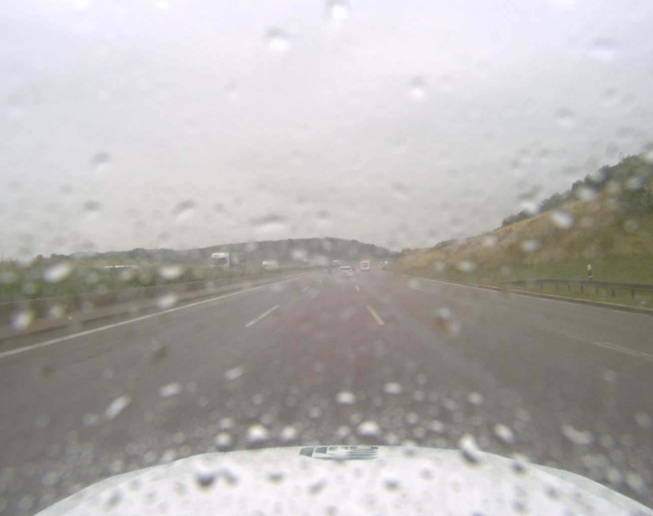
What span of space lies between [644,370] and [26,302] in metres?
12.7

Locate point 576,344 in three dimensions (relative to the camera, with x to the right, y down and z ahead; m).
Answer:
(4.69, 1.60, 8.99)

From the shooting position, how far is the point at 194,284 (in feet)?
80.2

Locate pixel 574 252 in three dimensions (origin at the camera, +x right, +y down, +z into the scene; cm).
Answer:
(1645, -36, 3188)

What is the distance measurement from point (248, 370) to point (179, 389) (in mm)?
1252

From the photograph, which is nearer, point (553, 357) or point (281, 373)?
point (281, 373)

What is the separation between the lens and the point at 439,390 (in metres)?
5.89

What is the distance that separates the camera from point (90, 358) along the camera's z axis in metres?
8.28

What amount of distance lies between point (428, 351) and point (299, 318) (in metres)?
6.10

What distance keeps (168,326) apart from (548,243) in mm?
34477

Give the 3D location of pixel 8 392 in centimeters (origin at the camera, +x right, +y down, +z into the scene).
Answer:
(-402, 168, 615)

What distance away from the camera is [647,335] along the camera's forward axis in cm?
987

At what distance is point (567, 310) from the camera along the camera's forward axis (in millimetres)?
15529

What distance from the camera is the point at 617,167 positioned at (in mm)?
30556

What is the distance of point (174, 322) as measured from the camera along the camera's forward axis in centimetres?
1365

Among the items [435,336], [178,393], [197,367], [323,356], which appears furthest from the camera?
[435,336]

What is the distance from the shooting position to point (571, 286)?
78.0 ft

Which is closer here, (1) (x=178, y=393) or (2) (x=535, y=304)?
(1) (x=178, y=393)

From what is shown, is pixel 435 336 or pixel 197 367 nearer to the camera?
pixel 197 367

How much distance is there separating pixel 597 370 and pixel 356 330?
5.53 metres

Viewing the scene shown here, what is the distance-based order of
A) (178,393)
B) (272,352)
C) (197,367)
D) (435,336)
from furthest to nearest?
1. (435,336)
2. (272,352)
3. (197,367)
4. (178,393)

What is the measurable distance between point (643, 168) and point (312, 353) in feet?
95.2

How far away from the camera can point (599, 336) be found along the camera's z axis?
9.84 meters
